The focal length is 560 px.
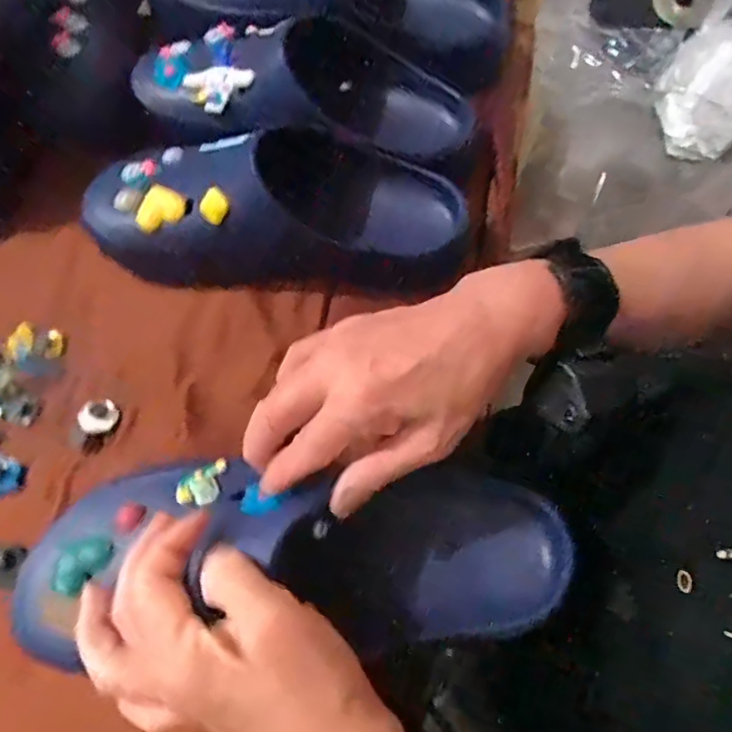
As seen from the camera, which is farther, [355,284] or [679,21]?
[679,21]

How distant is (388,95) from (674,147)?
0.941m

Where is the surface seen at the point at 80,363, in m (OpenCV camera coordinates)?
(-0.193, 0.001, 0.420)

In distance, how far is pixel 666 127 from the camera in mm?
1132

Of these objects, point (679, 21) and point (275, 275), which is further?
point (679, 21)

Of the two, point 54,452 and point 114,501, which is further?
point 54,452

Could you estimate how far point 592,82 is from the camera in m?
1.171

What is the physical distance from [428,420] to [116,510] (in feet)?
0.605

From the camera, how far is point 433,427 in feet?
0.844

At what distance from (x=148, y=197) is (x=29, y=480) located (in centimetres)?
19.7

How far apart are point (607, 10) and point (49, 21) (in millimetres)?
1515

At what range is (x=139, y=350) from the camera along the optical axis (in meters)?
0.421

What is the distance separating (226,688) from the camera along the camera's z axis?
0.221 metres

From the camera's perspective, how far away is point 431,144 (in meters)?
0.468

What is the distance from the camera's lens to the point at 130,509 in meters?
0.310

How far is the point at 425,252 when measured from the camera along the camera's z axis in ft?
1.422

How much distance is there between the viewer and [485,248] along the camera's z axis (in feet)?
1.407

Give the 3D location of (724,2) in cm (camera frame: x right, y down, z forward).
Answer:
(70.2, -70.3, 107.8)

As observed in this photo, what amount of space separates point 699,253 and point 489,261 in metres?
0.155

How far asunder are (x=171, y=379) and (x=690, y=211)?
1155mm

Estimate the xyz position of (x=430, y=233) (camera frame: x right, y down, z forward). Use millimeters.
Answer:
(51, -97, 428)

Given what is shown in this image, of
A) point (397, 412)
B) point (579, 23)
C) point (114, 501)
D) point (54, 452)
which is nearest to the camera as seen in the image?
point (397, 412)

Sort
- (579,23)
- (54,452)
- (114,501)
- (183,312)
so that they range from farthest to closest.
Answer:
1. (579,23)
2. (183,312)
3. (54,452)
4. (114,501)
